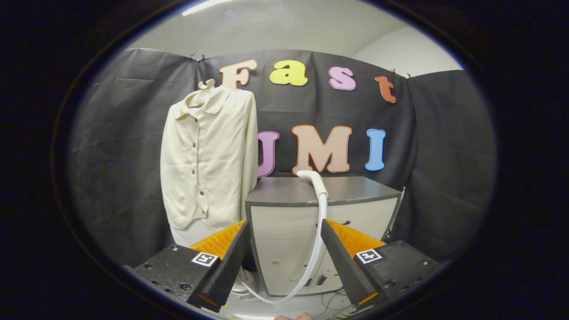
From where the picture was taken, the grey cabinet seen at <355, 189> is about 19.3in away.
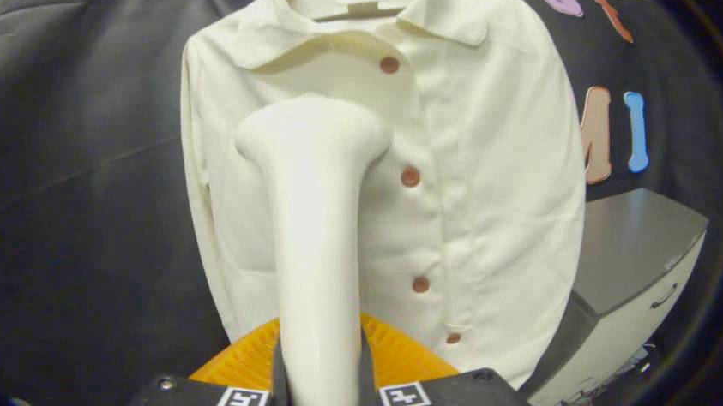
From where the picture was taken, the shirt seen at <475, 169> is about 7.8in away.
